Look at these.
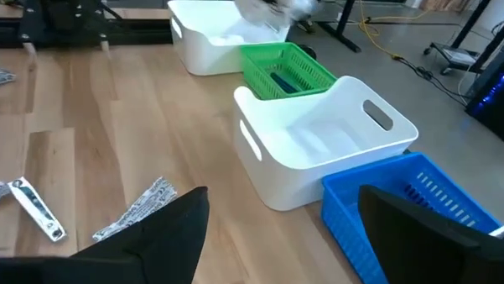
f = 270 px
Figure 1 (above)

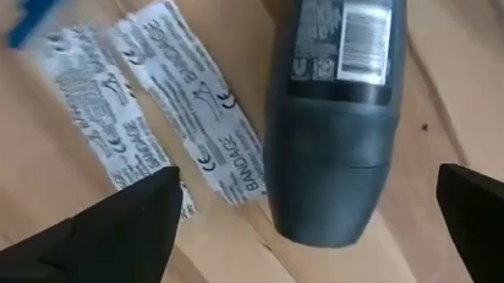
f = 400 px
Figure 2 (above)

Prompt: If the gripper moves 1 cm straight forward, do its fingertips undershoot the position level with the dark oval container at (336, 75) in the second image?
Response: yes

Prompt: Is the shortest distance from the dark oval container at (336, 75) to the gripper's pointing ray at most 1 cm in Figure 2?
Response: no

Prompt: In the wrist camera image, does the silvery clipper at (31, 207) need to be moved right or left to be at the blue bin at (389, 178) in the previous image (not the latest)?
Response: right

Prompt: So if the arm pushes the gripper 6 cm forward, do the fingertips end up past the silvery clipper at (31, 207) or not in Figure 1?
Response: no

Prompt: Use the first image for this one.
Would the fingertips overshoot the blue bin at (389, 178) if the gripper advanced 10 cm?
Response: no

